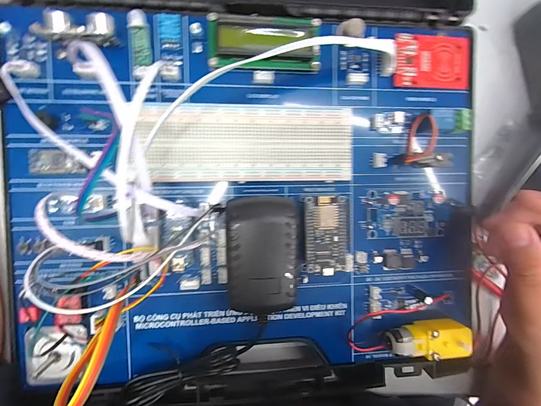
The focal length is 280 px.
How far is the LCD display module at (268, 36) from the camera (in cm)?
20.6
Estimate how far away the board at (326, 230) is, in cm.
21.6
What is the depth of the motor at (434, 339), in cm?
22.3
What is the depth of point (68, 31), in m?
0.178
